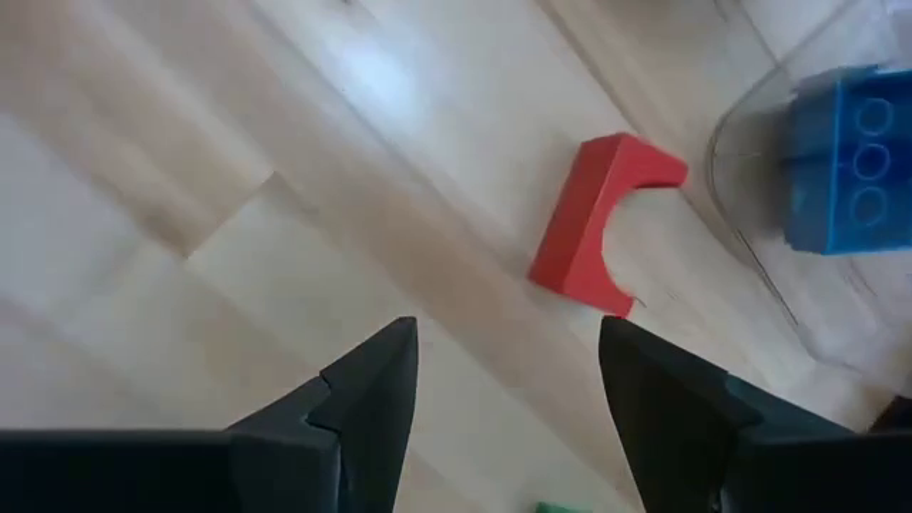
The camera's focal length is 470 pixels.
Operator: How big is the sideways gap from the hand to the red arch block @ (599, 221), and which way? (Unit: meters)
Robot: 0.038 right
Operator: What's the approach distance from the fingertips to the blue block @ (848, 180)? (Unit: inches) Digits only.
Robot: 3.4
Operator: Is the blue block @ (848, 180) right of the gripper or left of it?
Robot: right
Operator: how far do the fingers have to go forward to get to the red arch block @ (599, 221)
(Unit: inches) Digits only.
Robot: 2.6
